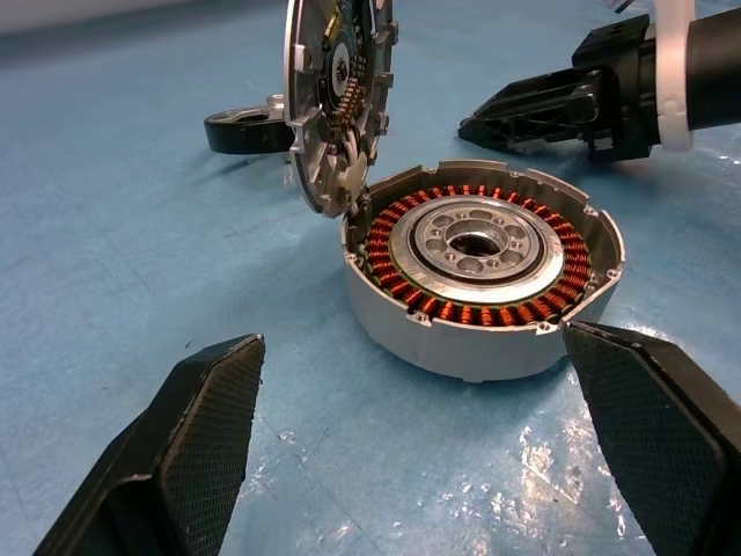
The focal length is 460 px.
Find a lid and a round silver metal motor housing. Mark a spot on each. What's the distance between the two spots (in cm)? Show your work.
Lid: at (338, 78), depth ≈ 13.7 cm
Round silver metal motor housing: at (507, 260), depth ≈ 15.4 cm
Gap across the image ≈ 7.8 cm
Depth gap = 15.4 - 13.7 = 1.7 cm
Straight-line distance = sqrt(gap across the image^2 + depth gap^2) = sqrt(7.8^2 + 1.7^2) = 8.0 cm
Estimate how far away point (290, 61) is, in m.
0.103
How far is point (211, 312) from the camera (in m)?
0.167
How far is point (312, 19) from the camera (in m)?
0.109
